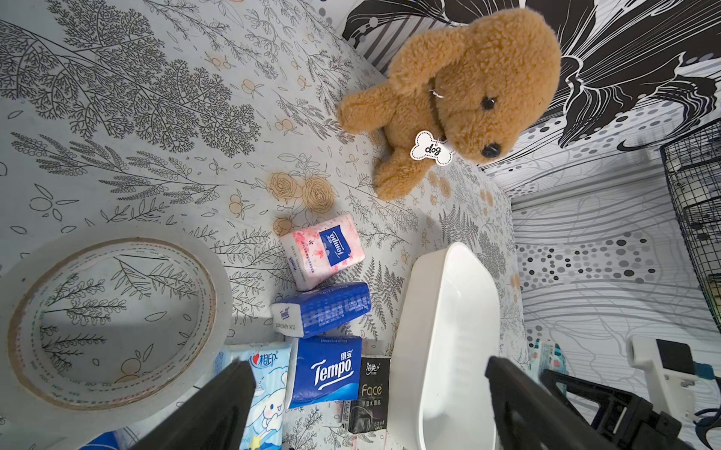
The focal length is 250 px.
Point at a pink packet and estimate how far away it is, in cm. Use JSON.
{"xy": [324, 249], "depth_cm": 24.1}
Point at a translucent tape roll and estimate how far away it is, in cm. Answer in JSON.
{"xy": [116, 302], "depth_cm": 16.2}
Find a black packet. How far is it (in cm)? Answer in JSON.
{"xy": [364, 411], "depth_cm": 24.5}
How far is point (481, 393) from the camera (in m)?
0.34
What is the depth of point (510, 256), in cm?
66.2
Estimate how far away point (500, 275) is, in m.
0.59
